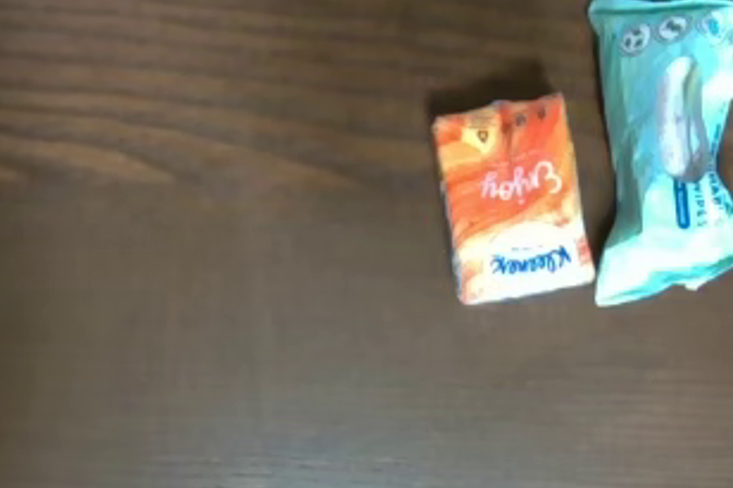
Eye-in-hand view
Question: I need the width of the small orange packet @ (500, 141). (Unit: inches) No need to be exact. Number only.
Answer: 2

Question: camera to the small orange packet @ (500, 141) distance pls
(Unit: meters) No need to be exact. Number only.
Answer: 0.29

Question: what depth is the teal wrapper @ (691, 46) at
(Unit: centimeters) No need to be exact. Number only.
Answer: 28

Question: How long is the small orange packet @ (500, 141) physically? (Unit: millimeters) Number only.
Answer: 75

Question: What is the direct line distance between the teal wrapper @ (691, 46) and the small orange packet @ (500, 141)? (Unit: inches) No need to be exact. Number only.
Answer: 3

